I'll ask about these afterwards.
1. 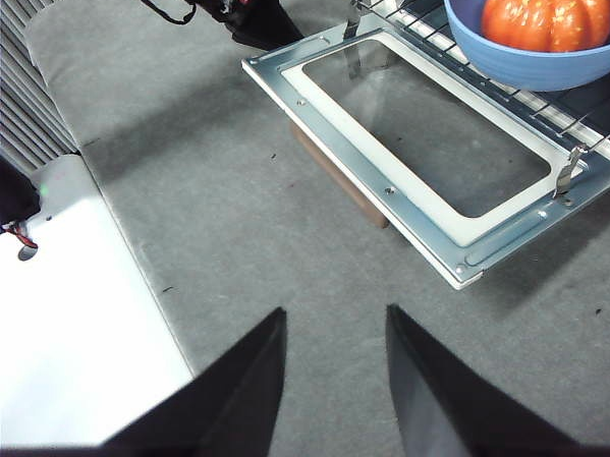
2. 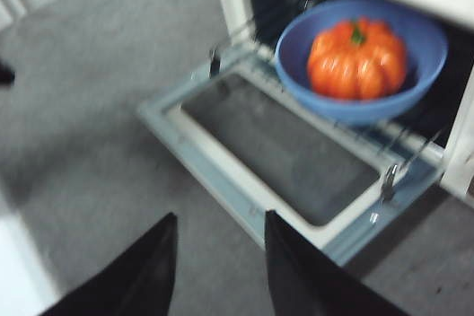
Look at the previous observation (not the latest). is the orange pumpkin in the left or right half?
Right
